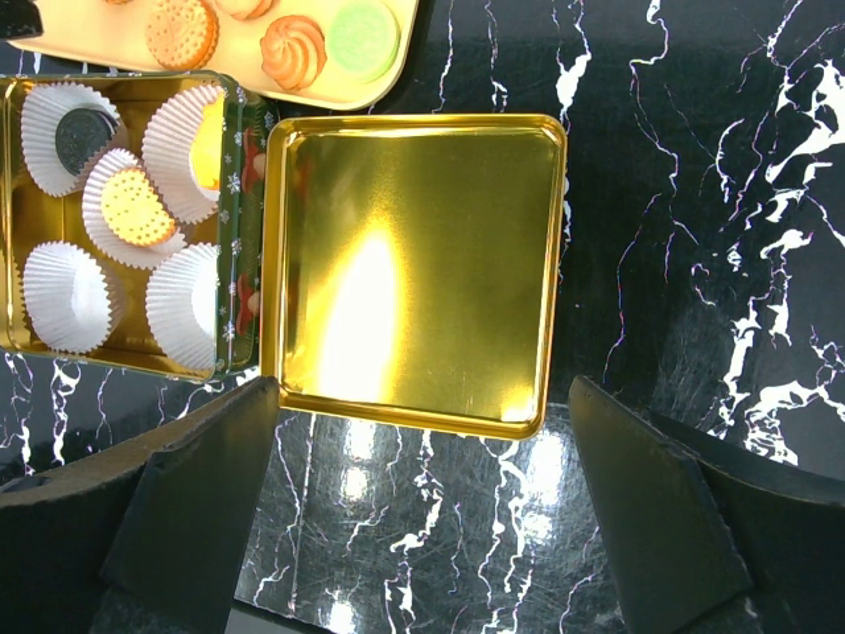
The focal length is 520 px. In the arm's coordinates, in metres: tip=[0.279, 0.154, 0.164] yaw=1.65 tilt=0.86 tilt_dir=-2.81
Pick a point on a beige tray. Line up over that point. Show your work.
Beige tray: at (95, 32)
Spot straight below the gripper: (499, 343)
Offset right in the picture ≈ -0.268 m
Offset up in the picture ≈ 0.208 m
Picture right, in the arm's axes = (cos(yaw), sin(yaw)) = (cos(1.65), sin(1.65)) = (-0.079, 0.997)
Picture up, in the arm's axes = (-sin(yaw), cos(yaw)) = (-0.997, -0.079)
Move = offset right × picture right + offset up × picture up = -0.268 × (-0.079, 0.997) + 0.208 × (-0.997, -0.079) = (-0.186, -0.284) m
Target = tip + move = (0.279, 0.154) + (-0.186, -0.284) = (0.093, -0.130) m
Length of the move = √((-0.186)² + (-0.284)²) = 0.339 m
Lined up already (within 0.02 m)? 0.339 ≥ 0.02, so no
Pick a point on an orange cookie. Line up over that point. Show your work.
Orange cookie: at (182, 29)
Spot straight below the gripper: (499, 343)
Offset right in the picture ≈ -0.189 m
Offset up in the picture ≈ 0.194 m
Picture right, in the arm's axes = (cos(yaw), sin(yaw)) = (cos(1.65), sin(1.65)) = (-0.079, 0.997)
Picture up, in the arm's axes = (-sin(yaw), cos(yaw)) = (-0.997, -0.079)
Move = offset right × picture right + offset up × picture up = -0.189 × (-0.079, 0.997) + 0.194 × (-0.997, -0.079) = (-0.178, -0.204) m
Target = tip + move = (0.279, 0.154) + (-0.178, -0.204) = (0.101, -0.050) m
Length of the move = √((-0.178)² + (-0.204)²) = 0.271 m
Lined up already (within 0.02 m)? 0.271 ≥ 0.02, so no
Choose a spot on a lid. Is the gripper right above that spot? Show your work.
Lid: at (409, 276)
Spot straight below the gripper: (499, 343)
Offset right in the picture ≈ -0.052 m
Offset up in the picture ≈ 0.039 m
Picture right, in the arm's axes = (cos(yaw), sin(yaw)) = (cos(1.65), sin(1.65)) = (-0.079, 0.997)
Picture up, in the arm's axes = (-sin(yaw), cos(yaw)) = (-0.997, -0.079)
Move = offset right × picture right + offset up × picture up = -0.052 × (-0.079, 0.997) + 0.039 × (-0.997, -0.079) = (-0.035, -0.055) m
Target = tip + move = (0.279, 0.154) + (-0.035, -0.055) = (0.244, 0.099) m
Length of the move = √((-0.035)² + (-0.055)²) = 0.065 m
Lined up (within 0.02 m)? 0.065 ≥ 0.02, so no
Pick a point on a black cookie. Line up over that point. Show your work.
Black cookie: at (86, 128)
Spot straight below the gripper: (499, 343)
Offset right in the picture ≈ -0.264 m
Offset up in the picture ≈ 0.140 m
Picture right, in the arm's axes = (cos(yaw), sin(yaw)) = (cos(1.65), sin(1.65)) = (-0.079, 0.997)
Picture up, in the arm's axes = (-sin(yaw), cos(yaw)) = (-0.997, -0.079)
Move = offset right × picture right + offset up × picture up = -0.264 × (-0.079, 0.997) + 0.140 × (-0.997, -0.079) = (-0.119, -0.274) m
Target = tip + move = (0.279, 0.154) + (-0.119, -0.274) = (0.160, -0.120) m
Length of the move = √((-0.119)² + (-0.274)²) = 0.299 m
Lined up already (within 0.02 m)? 0.299 ≥ 0.02, so no
